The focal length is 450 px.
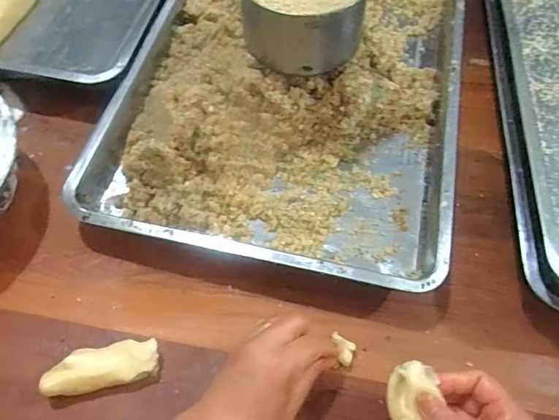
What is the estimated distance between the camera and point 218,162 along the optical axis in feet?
1.638

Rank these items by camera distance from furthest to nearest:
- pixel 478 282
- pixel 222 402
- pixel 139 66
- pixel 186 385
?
pixel 139 66
pixel 478 282
pixel 186 385
pixel 222 402

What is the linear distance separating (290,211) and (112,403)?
0.824ft

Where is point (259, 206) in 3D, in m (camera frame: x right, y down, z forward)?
(-0.022, -0.004, 0.500)

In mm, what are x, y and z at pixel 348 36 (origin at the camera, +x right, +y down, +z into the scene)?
(75, -188, 489)

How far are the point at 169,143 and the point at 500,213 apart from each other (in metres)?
0.384

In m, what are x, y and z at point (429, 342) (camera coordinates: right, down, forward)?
(0.149, 0.132, 0.447)

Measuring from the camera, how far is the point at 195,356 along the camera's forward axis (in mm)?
431

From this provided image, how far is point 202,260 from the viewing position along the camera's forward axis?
48.7 centimetres

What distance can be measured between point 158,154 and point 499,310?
39.0cm

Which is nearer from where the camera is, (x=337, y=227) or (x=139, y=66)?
(x=337, y=227)

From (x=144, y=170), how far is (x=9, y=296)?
0.182 m

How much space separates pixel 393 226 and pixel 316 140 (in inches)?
5.31

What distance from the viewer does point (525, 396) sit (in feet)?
1.418

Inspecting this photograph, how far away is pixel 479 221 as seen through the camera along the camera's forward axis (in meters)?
0.517

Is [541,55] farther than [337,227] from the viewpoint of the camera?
Yes

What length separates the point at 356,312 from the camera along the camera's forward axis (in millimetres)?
465

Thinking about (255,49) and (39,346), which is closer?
(39,346)

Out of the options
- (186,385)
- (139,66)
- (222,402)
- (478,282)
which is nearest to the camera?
(222,402)

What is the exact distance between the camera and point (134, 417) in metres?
0.410

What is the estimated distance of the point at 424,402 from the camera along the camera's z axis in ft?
1.144

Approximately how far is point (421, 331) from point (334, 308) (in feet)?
0.295

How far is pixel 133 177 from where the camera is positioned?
488 millimetres
